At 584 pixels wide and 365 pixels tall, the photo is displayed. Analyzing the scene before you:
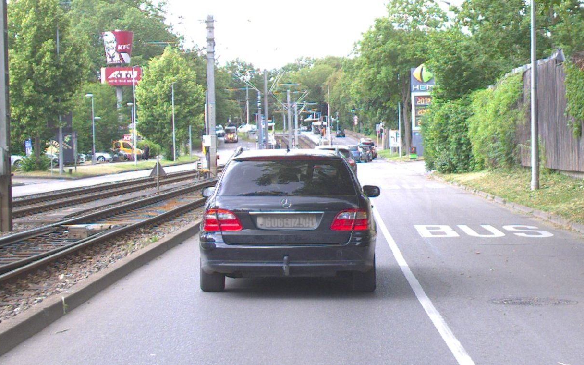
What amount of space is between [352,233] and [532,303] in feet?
6.58

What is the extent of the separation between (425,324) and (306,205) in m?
1.84

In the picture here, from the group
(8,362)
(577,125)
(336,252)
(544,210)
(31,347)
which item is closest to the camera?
(8,362)

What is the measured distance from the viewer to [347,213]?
50.5 ft

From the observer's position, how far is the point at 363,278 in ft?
51.7

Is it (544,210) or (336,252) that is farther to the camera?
(544,210)

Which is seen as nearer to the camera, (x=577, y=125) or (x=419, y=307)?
(x=419, y=307)

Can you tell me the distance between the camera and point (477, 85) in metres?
71.7

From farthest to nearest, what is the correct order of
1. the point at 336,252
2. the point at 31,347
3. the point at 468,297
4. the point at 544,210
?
1. the point at 544,210
2. the point at 468,297
3. the point at 336,252
4. the point at 31,347

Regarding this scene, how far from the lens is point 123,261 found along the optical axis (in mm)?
20193

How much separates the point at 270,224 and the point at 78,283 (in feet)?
11.0

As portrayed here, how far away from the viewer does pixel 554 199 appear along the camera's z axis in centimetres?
3799

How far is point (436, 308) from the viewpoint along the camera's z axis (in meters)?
15.4

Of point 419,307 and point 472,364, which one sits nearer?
point 472,364

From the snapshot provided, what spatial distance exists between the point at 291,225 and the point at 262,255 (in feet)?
1.30

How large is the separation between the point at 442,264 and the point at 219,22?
55383 mm

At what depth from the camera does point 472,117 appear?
69254mm

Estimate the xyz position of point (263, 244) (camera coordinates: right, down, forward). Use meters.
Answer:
(-0.27, 0.58, 15.37)

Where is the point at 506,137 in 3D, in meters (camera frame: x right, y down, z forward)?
(7.47, -1.56, 57.19)

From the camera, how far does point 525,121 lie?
174ft

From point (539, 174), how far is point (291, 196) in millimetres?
35526

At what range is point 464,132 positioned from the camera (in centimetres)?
7006

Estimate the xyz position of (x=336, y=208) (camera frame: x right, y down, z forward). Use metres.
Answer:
(0.42, 0.24, 15.37)
